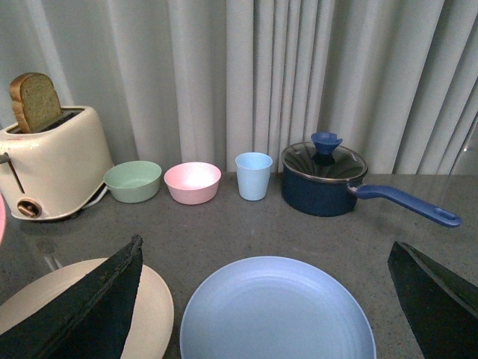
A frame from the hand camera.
Input: teleop check: sideways distance from claw to the long handle at 435,213?
Output: 10.9 in to the right
Input: to reach the cream-beige plate at 153,313 do the jaws go right?
Output: no
Input: In which lateral direction, left or right, does the light blue plate at 263,307 sit relative to the gripper?
Output: right
Input: how far ahead along the gripper direction is the long handle at 435,213
Output: 10.8 in
Input: If the end effector travels 3.6 in straight along where it's pointed, does it stop short of the cream-beige plate at 153,313?
Output: yes
Input: The light blue plate at 263,307: still ahead of the fingertips after they advance 10 in in the direction they face?
Output: no
Input: you need to point at the cream-beige plate at 153,313 - up or down in your camera picture?
Output: down
